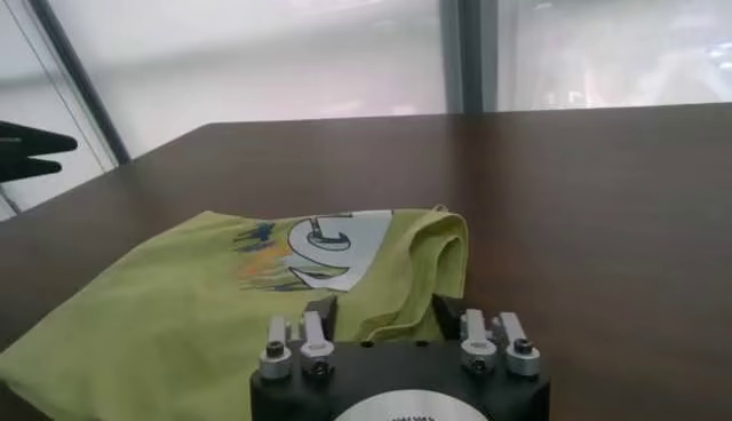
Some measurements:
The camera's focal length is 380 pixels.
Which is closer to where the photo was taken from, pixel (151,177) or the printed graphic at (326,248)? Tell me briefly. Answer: The printed graphic at (326,248), by the look of it.
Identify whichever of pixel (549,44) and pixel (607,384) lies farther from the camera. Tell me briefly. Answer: Pixel (549,44), I'd say.
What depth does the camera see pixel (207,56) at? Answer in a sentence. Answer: It's about 0.886 m away.
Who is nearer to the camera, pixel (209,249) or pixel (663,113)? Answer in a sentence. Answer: The nearer one is pixel (209,249).
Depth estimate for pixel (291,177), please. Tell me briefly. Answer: 0.500 m from the camera.
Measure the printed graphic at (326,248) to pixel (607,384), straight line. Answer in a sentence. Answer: My estimate is 0.207 m.
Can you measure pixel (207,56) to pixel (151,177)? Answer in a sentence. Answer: It comes to 0.421 m.
